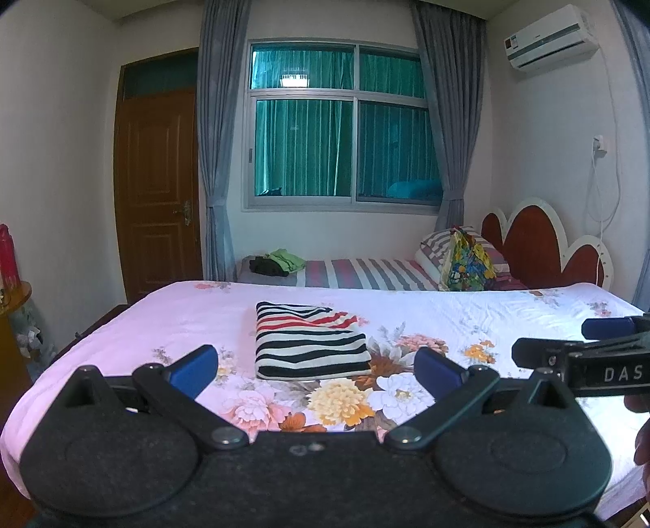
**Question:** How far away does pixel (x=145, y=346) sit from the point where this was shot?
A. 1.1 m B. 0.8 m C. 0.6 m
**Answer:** C

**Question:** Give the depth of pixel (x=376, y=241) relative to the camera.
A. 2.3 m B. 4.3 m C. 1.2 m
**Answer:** A

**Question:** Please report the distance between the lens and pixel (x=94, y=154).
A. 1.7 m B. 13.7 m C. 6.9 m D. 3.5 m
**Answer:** A

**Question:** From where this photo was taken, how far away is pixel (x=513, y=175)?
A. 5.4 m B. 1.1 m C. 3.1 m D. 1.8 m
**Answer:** D

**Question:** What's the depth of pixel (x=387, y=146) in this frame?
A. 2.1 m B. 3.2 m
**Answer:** A

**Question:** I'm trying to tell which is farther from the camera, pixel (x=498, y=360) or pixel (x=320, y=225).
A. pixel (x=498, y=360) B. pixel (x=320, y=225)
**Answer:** B

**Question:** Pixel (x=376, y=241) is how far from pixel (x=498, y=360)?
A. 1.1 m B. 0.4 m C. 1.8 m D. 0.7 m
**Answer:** C

